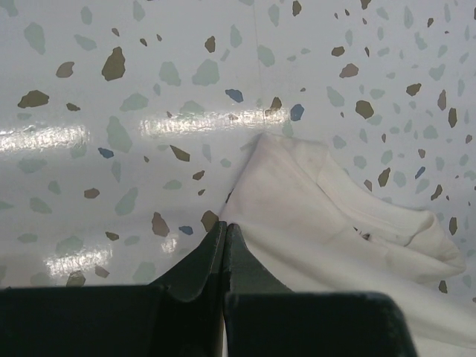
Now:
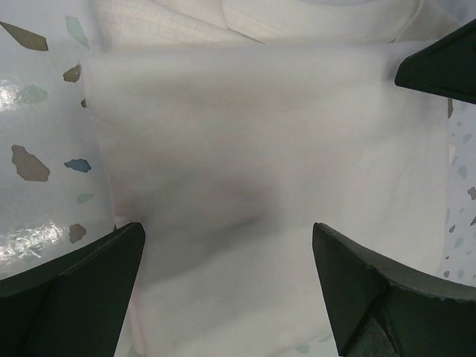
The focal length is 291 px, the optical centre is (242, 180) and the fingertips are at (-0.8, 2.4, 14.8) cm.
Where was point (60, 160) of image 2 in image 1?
[177, 225]
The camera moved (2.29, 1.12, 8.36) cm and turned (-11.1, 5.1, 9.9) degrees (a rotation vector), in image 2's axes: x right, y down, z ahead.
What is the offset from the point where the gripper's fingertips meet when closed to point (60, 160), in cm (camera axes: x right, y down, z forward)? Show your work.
Same point in image 1: (177, 225)
Lens distortion: small
Corrected for the turn = (177, 225) rotated by (11.1, -5.1, -9.9) degrees = (154, 182)
Disparity in x = 154 - 60 = 94 px
Pixels from centre = 154 - 242 = -88 px
Depth = (focal length × move right - pixels from centre × move ahead) / disparity = (291 × 2.29 - (-88) × 8.36) / 94 = (666.39 - (-735.68)) / 94 = 1402.07 / 94 = 14.9 cm
Right of the camera ≈ -9.5 cm
Down from the camera ≈ -1.1 cm
From the fingertips = (right, down, depth) - fingertips = (-9.5, -1.1, 14.9) - (-0.8, 2.4, 14.8) = (-8.7, -3.5, 0.1) cm
If I closed now, would that point be between the fingertips? no
